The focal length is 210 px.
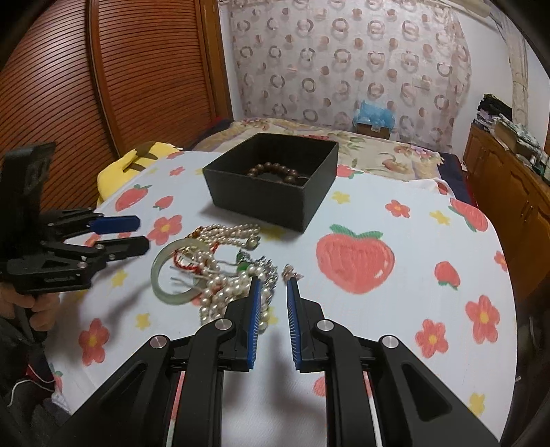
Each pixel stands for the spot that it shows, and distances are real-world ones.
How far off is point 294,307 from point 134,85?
1110 millimetres

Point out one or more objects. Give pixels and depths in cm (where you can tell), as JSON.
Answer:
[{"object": "small earring", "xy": [292, 272]}, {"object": "black open box", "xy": [272, 203], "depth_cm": 21.3}, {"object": "brown bead bracelet", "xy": [275, 170]}, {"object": "pale green jade bangle", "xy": [163, 295]}, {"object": "yellow plush toy", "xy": [130, 165], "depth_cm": 60.9}, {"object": "bed", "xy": [378, 144], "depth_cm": 105.9}]

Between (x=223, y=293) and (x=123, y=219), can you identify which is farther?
(x=123, y=219)

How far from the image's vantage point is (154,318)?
6.38 inches

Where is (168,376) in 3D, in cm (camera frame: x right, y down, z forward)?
(-3.7, 5.0, 5.4)

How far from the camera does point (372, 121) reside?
155.0 cm

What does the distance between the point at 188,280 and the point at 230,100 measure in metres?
2.404

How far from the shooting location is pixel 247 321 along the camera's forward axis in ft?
0.267

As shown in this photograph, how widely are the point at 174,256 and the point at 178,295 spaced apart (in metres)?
0.050

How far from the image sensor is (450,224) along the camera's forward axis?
0.207 meters

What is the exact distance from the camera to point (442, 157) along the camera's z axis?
939 mm

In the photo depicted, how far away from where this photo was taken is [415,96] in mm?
1265

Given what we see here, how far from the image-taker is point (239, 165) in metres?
0.290

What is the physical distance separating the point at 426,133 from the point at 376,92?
1.968ft

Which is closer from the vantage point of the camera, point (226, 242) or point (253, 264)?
point (253, 264)

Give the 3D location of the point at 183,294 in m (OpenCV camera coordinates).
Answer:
(-0.085, 0.059, 0.180)

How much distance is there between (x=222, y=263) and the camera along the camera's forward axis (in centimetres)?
20.4

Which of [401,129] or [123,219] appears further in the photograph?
[401,129]
